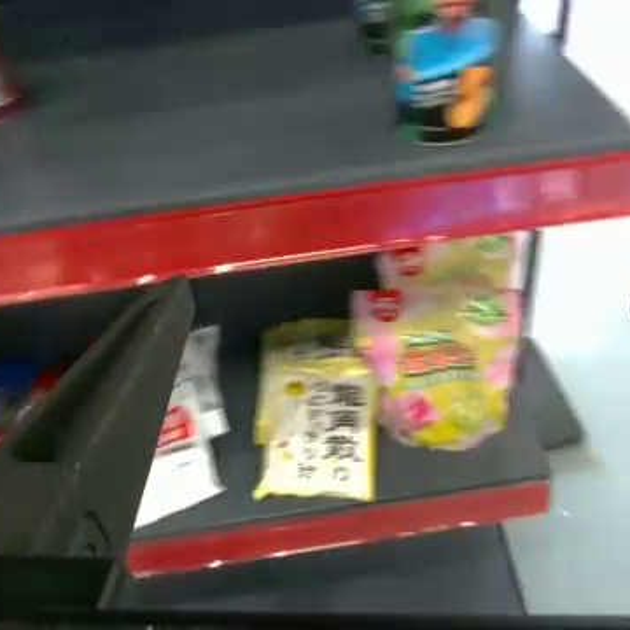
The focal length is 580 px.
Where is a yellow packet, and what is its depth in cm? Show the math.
Pixel: (319, 464)
Opposite edges: (273, 428), (373, 428)
Size in the image = 373 - 273 = 100 px
Real size ≈ 12.0 cm
Distance = focal length × real size / size in the image = 580 × 12.0 / 100 = 69.6 cm
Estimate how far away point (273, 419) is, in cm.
71.0
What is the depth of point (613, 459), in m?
1.262
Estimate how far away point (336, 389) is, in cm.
73.5
